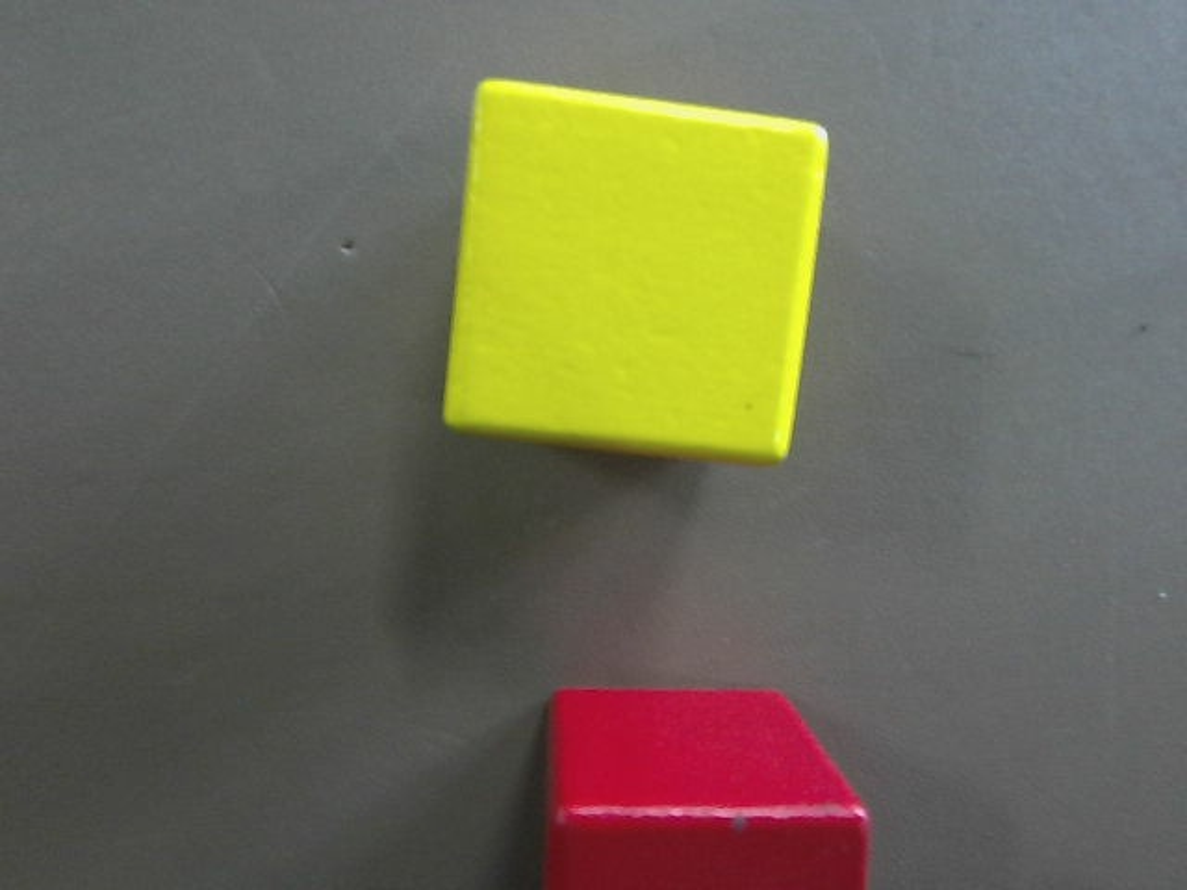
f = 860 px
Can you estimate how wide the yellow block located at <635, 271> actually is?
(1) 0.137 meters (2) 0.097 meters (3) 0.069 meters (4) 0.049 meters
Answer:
(4)
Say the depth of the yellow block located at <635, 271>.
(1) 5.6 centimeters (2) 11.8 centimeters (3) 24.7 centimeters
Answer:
(2)
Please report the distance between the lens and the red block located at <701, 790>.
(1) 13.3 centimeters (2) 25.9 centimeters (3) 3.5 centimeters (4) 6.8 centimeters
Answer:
(1)
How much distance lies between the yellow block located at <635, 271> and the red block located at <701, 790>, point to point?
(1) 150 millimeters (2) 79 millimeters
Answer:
(2)
